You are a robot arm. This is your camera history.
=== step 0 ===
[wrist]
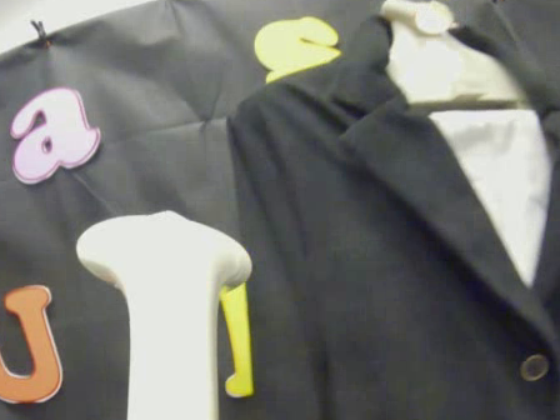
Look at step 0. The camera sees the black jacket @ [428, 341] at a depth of 25.8 centimeters.
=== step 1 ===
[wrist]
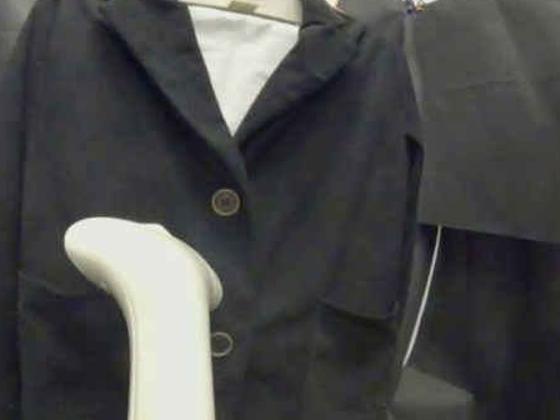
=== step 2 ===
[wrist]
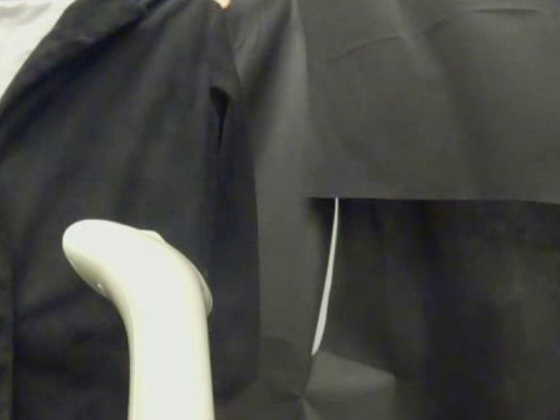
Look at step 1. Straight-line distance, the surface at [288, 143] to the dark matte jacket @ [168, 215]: 12.8 centimeters.
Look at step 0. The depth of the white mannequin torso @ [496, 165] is 29.9 centimeters.
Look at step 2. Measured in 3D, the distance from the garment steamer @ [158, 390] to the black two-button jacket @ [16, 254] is 20.8 centimeters.
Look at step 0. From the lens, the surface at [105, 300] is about 70.8 centimeters away.
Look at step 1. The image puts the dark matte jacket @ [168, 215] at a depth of 30.6 centimeters.
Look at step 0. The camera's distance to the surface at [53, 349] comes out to 68.4 centimeters.
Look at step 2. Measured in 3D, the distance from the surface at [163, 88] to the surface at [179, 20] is 10.3 centimeters.
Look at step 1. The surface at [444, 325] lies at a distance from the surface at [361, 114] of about 73.3 centimeters.
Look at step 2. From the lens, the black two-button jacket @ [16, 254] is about 24.5 centimeters away.
